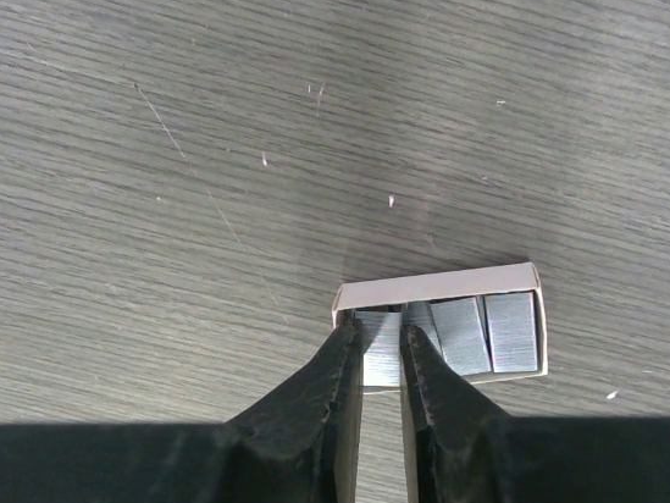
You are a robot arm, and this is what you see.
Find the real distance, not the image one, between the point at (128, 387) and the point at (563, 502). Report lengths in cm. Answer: 18.2 cm
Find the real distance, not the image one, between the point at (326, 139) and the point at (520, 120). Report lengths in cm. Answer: 4.8 cm
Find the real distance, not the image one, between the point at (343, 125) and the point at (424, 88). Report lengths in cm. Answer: 2.2 cm
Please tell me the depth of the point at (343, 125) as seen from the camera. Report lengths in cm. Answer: 13.4 cm
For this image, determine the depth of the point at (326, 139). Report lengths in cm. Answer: 13.6 cm
